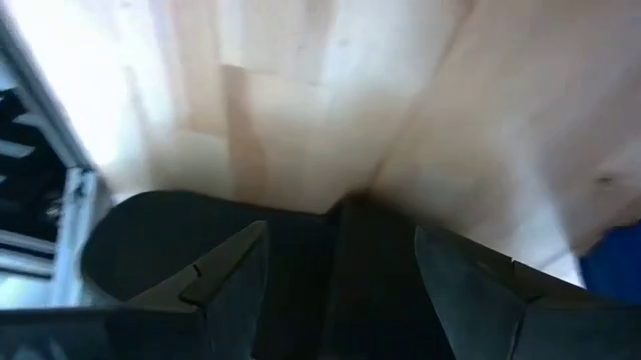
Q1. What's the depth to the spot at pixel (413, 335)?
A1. 0.14 m.

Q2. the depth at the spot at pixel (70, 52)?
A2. 0.15 m.

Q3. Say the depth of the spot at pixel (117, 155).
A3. 0.21 m.

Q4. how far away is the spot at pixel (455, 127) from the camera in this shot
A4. 0.15 m.

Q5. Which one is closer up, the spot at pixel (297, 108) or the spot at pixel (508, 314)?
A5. The spot at pixel (508, 314).

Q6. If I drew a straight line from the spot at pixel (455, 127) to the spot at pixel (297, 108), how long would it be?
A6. 0.07 m.

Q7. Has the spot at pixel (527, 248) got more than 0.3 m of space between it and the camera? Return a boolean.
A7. False

